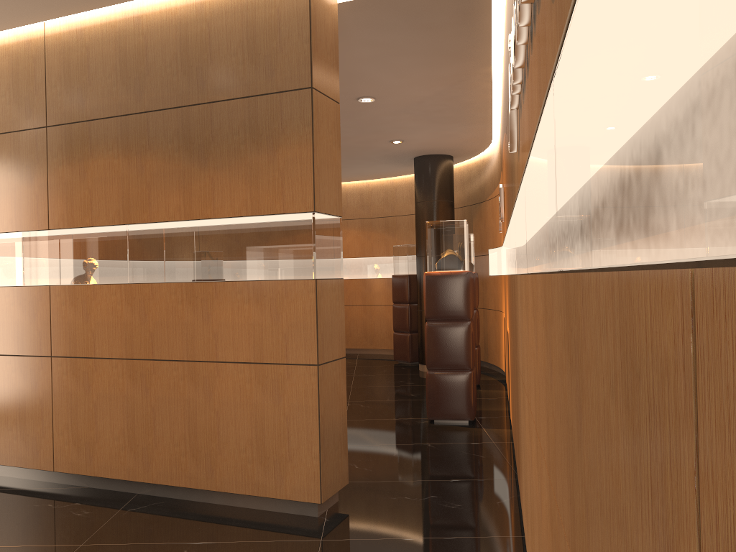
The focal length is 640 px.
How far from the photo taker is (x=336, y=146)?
413cm

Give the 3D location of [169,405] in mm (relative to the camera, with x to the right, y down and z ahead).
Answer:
(-1316, 859, 4221)

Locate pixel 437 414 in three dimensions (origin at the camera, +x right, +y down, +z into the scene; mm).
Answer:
(682, 1361, 6271)

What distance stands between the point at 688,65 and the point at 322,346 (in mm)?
3518

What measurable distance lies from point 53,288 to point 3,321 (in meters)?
0.57

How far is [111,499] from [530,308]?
11.0ft

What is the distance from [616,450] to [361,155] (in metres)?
9.19

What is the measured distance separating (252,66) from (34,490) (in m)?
3.31

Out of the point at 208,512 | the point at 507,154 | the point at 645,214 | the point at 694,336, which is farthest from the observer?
the point at 507,154

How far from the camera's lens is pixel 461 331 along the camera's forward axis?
6.23 meters

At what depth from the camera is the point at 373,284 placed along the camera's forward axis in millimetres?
12140

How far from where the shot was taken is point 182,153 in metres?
4.17

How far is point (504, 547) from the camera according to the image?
11.1 ft

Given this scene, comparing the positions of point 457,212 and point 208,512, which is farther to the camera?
point 457,212

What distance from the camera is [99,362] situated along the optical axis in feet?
14.6

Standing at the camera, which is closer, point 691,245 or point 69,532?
point 691,245

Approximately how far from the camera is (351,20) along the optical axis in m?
4.60

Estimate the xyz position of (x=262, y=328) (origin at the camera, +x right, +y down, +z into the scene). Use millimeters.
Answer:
(-653, 323, 3953)

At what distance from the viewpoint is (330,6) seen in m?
4.09

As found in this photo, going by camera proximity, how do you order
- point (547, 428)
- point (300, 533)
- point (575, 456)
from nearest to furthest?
point (575, 456) < point (547, 428) < point (300, 533)

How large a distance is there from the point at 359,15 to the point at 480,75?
181cm

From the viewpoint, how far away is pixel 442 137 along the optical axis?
853 cm

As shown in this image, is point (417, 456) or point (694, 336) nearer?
point (694, 336)
